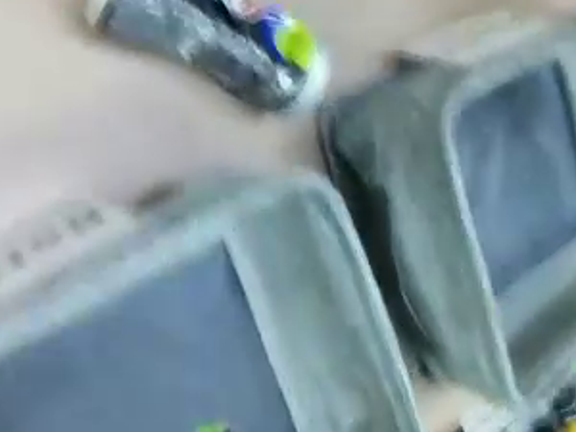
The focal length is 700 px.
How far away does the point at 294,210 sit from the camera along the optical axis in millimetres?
375

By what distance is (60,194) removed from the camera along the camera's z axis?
0.364 m

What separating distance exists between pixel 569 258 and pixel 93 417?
1.346ft

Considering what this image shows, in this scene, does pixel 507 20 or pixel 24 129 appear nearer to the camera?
pixel 24 129

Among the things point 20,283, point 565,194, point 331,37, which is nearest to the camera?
point 20,283

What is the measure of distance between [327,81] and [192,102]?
3.82 inches

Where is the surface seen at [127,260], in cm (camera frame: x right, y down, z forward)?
(-6.7, 1.8, 28.6)

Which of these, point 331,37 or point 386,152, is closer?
point 386,152

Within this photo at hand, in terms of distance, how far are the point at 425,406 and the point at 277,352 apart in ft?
0.478

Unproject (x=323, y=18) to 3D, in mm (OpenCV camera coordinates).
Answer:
(23, -132, 451)

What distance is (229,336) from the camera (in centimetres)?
40.8

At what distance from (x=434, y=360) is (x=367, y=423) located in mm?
63

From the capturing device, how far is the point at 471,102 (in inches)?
20.33

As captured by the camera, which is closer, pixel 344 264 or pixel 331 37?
pixel 344 264

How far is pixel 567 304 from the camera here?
51.7cm

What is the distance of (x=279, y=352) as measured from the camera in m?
0.423

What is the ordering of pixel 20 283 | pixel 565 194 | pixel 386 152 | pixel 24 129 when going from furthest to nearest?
pixel 565 194 → pixel 386 152 → pixel 24 129 → pixel 20 283

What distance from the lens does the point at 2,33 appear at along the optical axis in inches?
13.61

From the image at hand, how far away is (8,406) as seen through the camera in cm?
33.8

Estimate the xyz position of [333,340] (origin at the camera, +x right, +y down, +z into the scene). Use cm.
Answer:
(2.7, 7.4, 41.1)

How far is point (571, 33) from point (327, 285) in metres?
0.234

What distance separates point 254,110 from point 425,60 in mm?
121

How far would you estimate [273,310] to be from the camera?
0.417 meters
